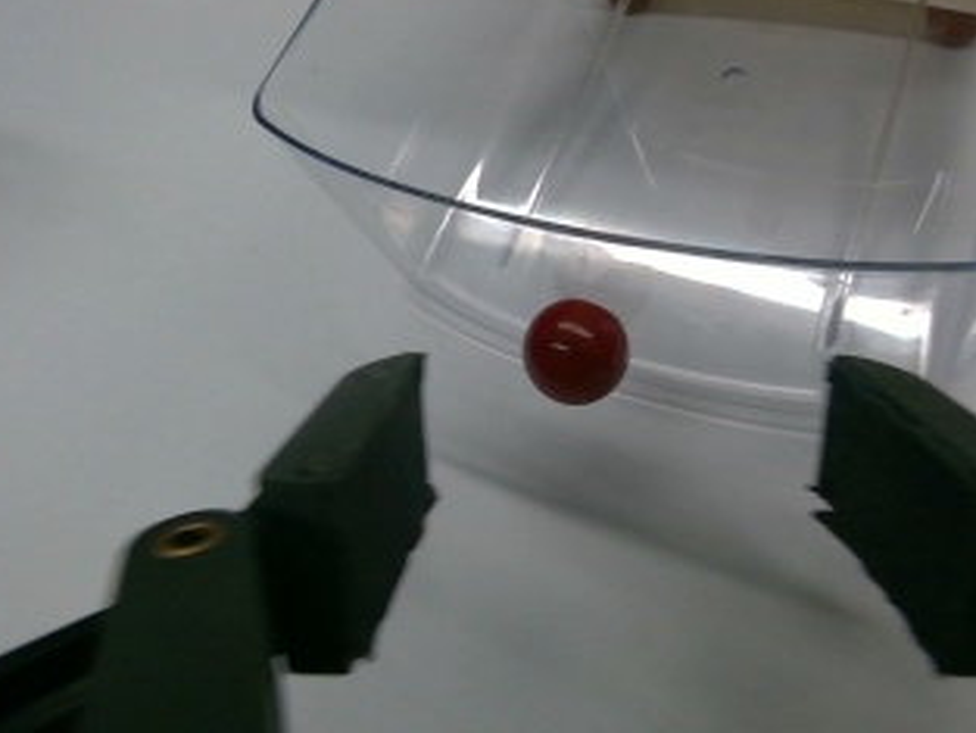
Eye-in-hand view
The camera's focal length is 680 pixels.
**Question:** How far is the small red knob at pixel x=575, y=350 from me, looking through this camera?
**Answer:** Approx. 10.7 cm.

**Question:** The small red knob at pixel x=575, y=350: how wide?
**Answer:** Approx. 1.6 cm.

